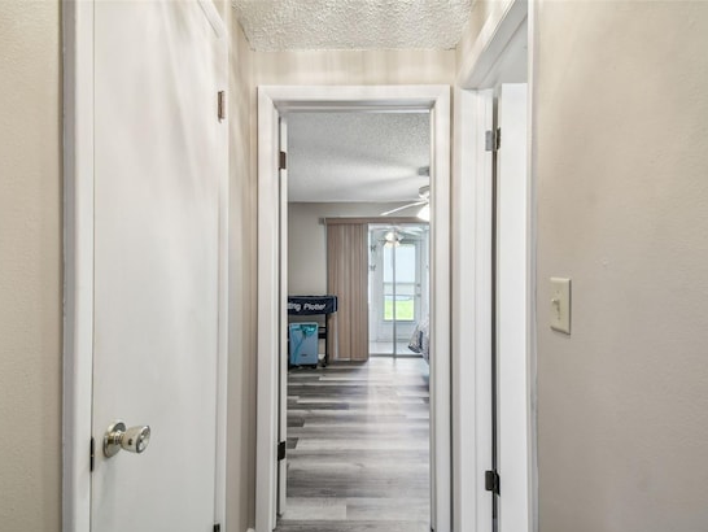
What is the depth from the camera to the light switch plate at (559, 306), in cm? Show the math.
Opposite edges: (560, 277), (560, 332)
Actual size across the line of sight ≈ 12.8 cm
Apparent size = 332 − 277 = 55 px
Focal length ≈ 400 px
Distance from the camera = focal length × actual size ÷ apparent size = 400 × 12.8 ÷ 55 = 93.1 cm
